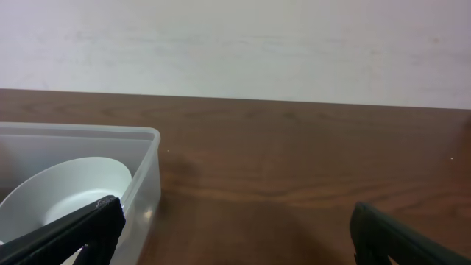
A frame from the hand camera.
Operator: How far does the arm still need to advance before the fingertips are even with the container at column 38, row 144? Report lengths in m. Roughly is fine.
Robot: 0.19 m
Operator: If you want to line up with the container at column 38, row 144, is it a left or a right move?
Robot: left
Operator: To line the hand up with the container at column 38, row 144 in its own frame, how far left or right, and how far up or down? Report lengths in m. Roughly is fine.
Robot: left 0.25 m and down 0.07 m
